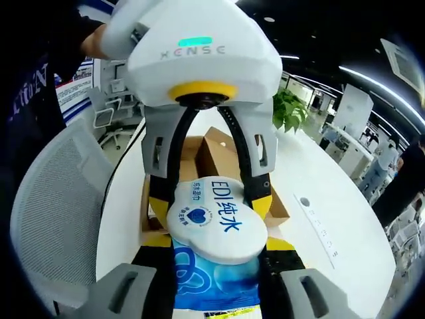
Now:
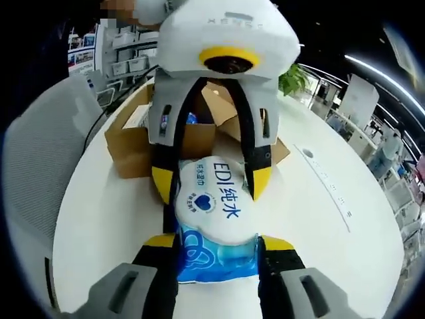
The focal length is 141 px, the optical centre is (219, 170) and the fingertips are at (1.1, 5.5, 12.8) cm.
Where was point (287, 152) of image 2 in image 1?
[286, 217]
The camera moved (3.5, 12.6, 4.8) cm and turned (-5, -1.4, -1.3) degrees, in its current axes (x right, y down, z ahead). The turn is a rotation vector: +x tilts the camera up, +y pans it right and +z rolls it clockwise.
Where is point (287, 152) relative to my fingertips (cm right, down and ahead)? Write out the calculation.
In image 1: (286, 217)
Lens distortion: too large to triangulate
Estimated depth ≈ 24.4 cm
Right of the camera ≈ 13.1 cm
Down from the camera ≈ -3.5 cm
Offset = (right, down, depth) − fingertips = (13.1, -3.5, 24.4) − (1.1, 5.5, 12.8) = (12.0, -9.0, 11.6) cm
Between the fingers? no
